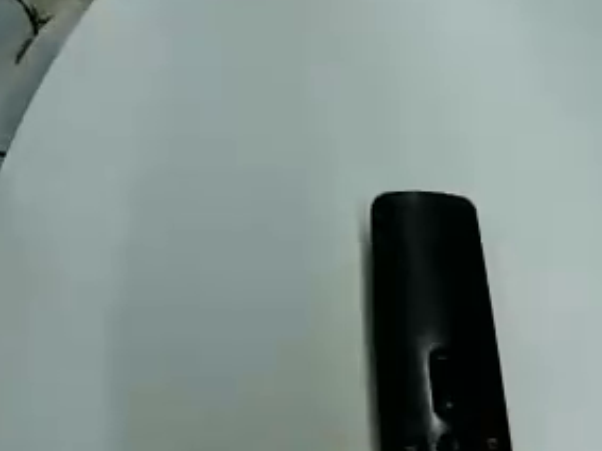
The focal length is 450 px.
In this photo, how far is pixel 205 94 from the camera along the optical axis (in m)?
0.26

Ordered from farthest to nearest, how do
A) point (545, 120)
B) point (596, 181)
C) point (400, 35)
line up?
point (400, 35) → point (545, 120) → point (596, 181)

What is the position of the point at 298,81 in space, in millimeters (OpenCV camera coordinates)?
(-5, -77, 236)

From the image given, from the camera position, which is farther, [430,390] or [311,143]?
[311,143]

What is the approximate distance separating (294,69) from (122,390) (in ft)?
0.60

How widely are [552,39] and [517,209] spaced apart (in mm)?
120

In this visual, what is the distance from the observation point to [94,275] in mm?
214

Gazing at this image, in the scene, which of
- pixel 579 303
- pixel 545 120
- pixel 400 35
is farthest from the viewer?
pixel 400 35

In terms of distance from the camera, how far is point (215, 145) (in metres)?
0.23

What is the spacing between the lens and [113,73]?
320 millimetres

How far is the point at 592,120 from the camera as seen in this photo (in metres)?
0.17

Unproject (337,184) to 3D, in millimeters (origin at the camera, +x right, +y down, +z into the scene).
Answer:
(15, -17, 190)

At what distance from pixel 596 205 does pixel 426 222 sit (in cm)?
7.4

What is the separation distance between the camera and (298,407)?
5.80 inches

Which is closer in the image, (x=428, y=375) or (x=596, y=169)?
(x=428, y=375)

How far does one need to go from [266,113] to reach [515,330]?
0.527 feet

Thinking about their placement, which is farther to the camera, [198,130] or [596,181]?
[198,130]

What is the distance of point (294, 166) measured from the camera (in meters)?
0.20

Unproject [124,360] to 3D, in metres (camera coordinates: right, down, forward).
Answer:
(-0.082, 0.055, 0.183)

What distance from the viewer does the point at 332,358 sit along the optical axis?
0.15 meters

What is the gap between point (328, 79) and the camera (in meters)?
0.23

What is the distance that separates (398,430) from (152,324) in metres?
0.12

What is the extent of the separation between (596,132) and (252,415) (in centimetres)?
18.5
